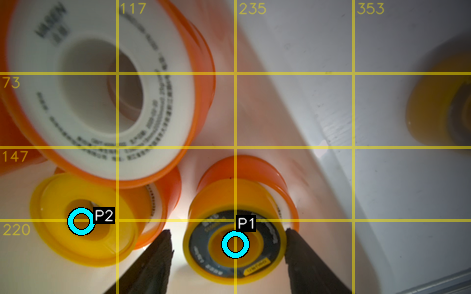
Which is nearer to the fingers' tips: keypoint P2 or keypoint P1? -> Keypoint P1 is the closer one.
